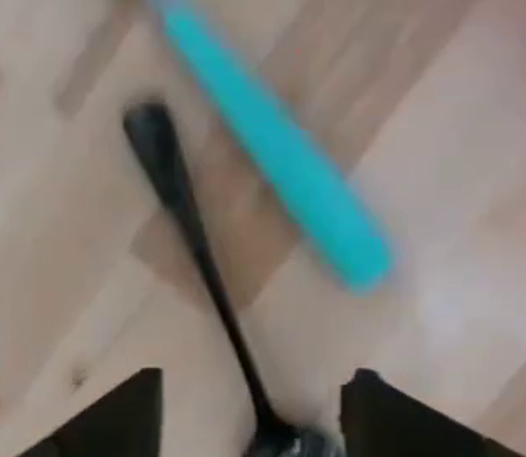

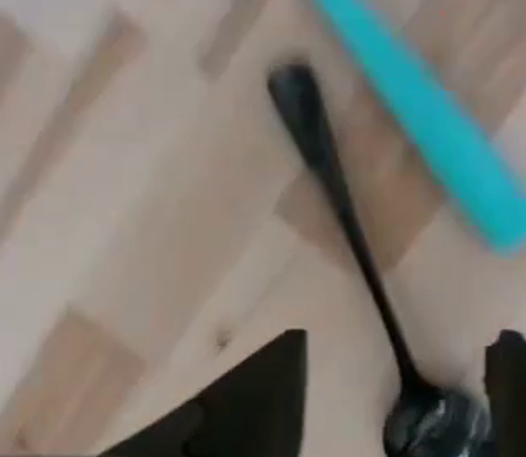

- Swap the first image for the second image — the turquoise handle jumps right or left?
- right
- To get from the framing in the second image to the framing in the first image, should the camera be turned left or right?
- right
